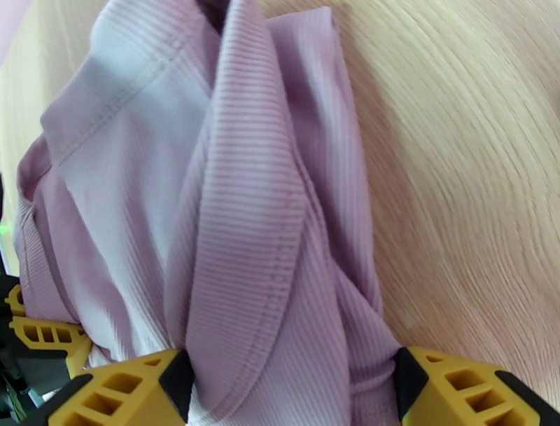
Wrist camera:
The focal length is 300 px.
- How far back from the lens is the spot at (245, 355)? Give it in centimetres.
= 7.9
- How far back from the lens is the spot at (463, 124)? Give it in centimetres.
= 7.4
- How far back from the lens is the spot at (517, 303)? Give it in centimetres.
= 7.5
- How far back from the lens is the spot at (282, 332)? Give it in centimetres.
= 7.7
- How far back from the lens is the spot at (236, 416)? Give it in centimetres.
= 8.5
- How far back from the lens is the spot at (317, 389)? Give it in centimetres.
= 7.6
